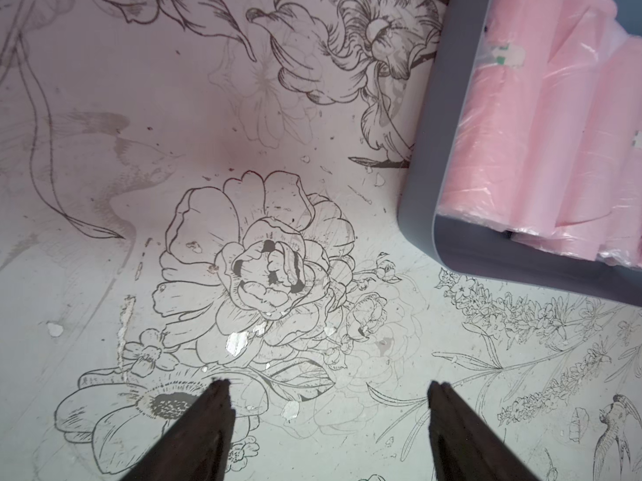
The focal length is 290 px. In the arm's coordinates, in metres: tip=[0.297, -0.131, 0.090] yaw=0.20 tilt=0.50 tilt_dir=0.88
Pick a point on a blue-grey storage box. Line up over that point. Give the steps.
Blue-grey storage box: pixel (476, 251)
Going straight down, the gripper lands at: (278, 304)
Error right in the image ≈ 0.144 m
Error up in the image ≈ 0.018 m
Image right, in the arm's axes = (cos(yaw), sin(yaw)) = (cos(0.20), sin(0.20)) = (0.980, 0.199)
Image up, in the arm's axes = (-sin(yaw), cos(yaw)) = (-0.199, 0.980)
Move = error right × image right + error up × image up = 0.144 × (0.980, 0.199) + 0.018 × (-0.199, 0.980) = (0.138, 0.046) m
Goal = tip + move = (0.297, -0.131) + (0.138, 0.046) = (0.435, -0.085) m
Distance to move = √(0.138² + 0.046²) = 0.145 m
Lined up before moving (within 0.02 m)? 0.145 ≥ 0.02, so no
